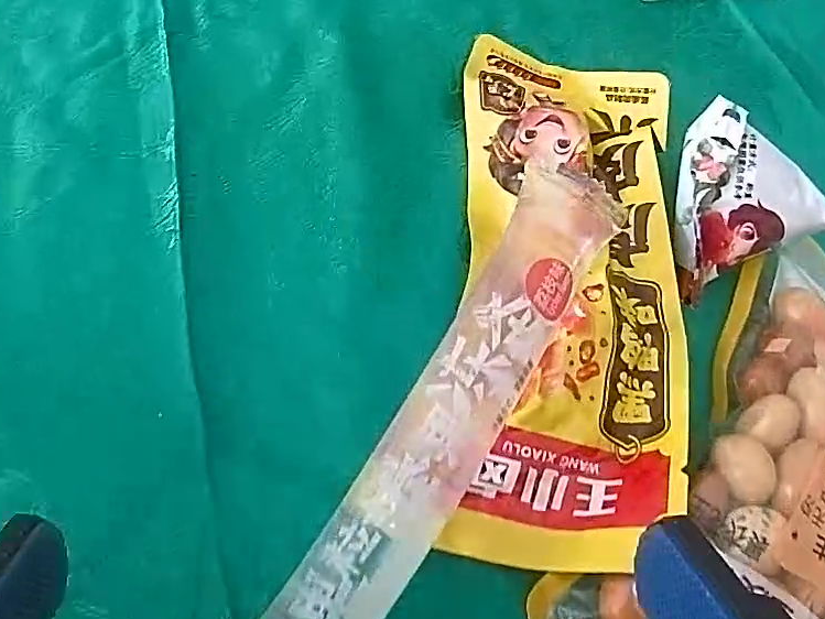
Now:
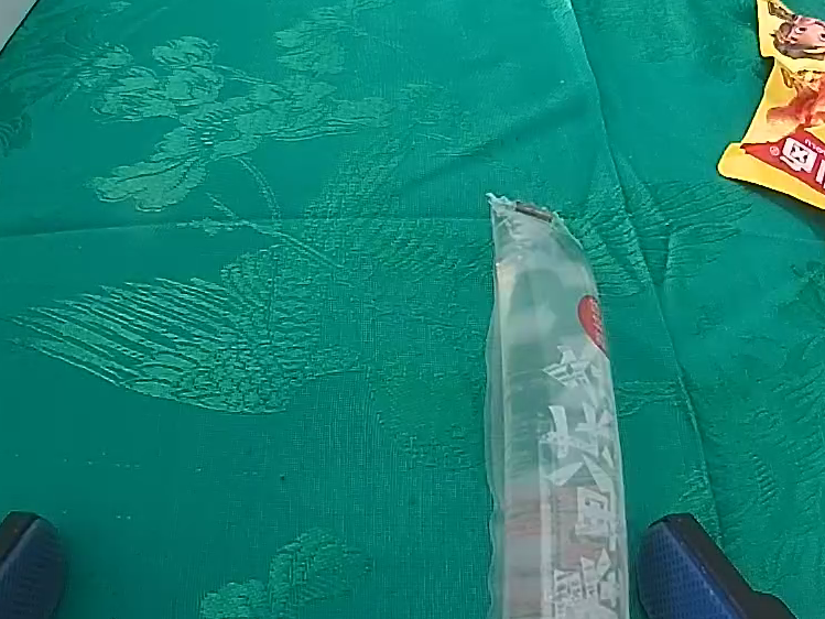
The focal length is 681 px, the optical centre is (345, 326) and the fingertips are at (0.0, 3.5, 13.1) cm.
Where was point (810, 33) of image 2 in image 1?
[541, 140]
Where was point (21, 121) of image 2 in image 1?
out of view
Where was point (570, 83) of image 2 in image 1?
[167, 413]
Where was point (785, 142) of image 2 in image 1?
[476, 462]
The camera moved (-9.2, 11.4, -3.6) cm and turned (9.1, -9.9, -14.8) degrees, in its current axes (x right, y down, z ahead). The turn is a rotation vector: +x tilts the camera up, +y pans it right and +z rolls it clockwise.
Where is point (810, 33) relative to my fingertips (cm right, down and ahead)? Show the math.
Same point in image 1: (541, 140)
Lens distortion: too large to triangulate
Depth by eye ≈ 20.9 cm
Right of the camera ≈ 18.8 cm
Down from the camera ≈ -11.9 cm
Offset = (right, down, depth) - fingertips = (18.8, -11.9, 20.9) - (0.0, 3.5, 13.1) = (18.8, -15.4, 7.8) cm
Between the fingers? no
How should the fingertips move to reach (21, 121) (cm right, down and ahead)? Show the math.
Same point in image 1: out of view, so can't triangulate
Depth by eye ≈ 18.7 cm
Right of the camera ≈ -10.0 cm
Down from the camera ≈ -6.4 cm
Offset = (right, down, depth) - fingertips = (-10.0, -6.4, 18.7) - (0.0, 3.5, 13.1) = (-10.0, -9.9, 5.6) cm
Between the fingers? no
